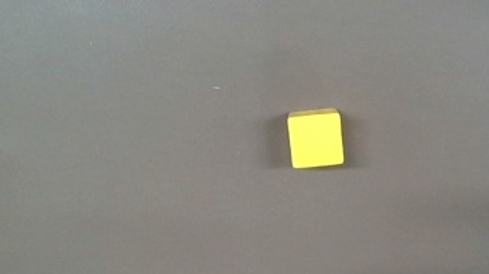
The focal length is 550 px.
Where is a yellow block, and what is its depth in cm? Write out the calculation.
Location: (315, 136)
Endpoints: (313, 111), (318, 166)
Apparent span = sqrt((318 - 313)^2 + (166 - 111)^2) = 55 px
Actual span ≈ 5.2 cm
Distance = focal length * actual span / apparent span = 550 * 5.2 / 55 = 52.0 cm
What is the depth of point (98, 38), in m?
0.542
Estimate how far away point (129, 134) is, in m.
0.570
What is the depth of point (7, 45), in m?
0.546
